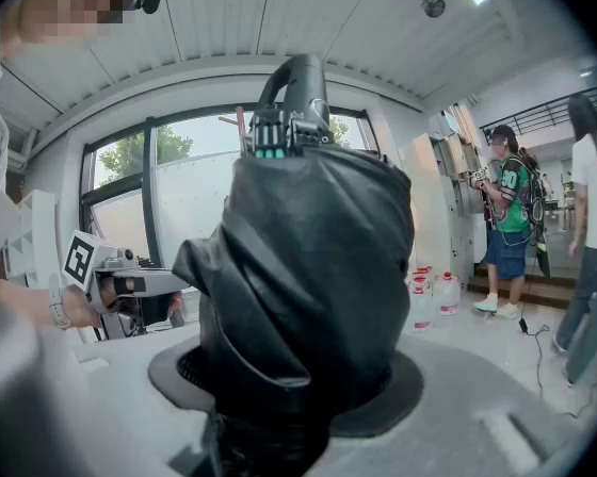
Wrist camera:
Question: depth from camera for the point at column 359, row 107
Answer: around 173.9 cm

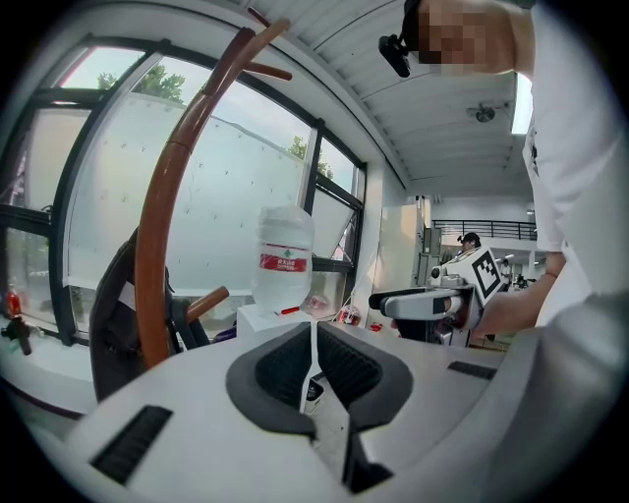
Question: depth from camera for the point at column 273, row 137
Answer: around 105.3 cm

